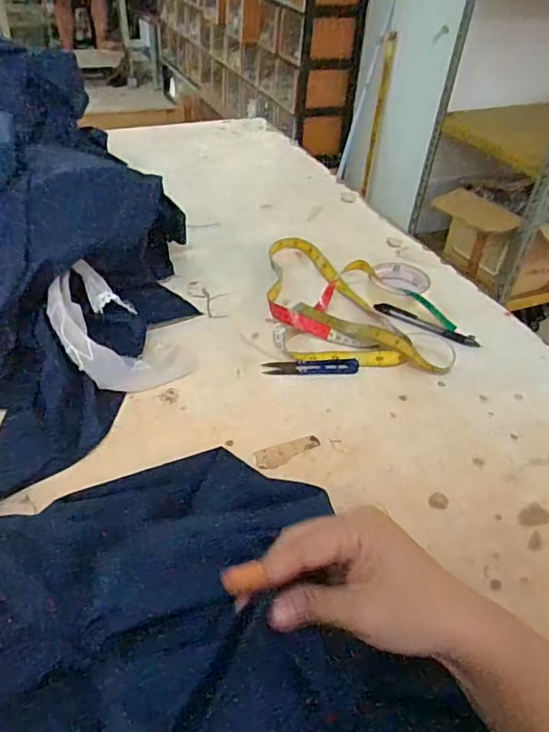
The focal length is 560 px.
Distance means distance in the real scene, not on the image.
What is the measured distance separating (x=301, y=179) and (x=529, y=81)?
0.88 metres

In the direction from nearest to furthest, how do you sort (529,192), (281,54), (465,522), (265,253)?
(465,522)
(265,253)
(529,192)
(281,54)

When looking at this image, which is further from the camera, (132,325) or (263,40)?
(263,40)

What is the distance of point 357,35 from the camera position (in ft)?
6.76

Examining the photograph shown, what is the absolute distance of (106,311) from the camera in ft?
2.10

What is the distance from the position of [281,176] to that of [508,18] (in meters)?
0.98

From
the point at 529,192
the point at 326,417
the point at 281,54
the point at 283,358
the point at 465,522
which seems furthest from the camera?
the point at 281,54

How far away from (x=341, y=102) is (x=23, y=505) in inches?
82.41

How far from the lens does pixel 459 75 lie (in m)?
1.69

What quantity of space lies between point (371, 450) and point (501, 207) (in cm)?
140.6

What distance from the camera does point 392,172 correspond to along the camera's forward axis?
6.774 feet

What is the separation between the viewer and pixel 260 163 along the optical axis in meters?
1.06

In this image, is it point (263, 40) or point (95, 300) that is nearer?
point (95, 300)

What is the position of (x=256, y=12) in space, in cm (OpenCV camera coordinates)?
(-6.9, -138.1, 221.5)

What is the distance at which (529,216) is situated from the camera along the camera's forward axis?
5.222ft

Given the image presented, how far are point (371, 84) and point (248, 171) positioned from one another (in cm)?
127.3

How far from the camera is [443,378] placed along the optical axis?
61.5 cm

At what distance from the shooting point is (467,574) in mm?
440

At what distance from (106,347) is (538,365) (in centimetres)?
48.6

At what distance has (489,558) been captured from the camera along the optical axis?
44.8cm

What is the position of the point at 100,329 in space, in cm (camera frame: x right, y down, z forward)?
(-19.4, -4.0, 62.1)

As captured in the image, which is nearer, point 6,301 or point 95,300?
point 6,301

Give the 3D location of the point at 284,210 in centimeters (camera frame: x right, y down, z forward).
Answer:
(1.6, -25.6, 92.3)
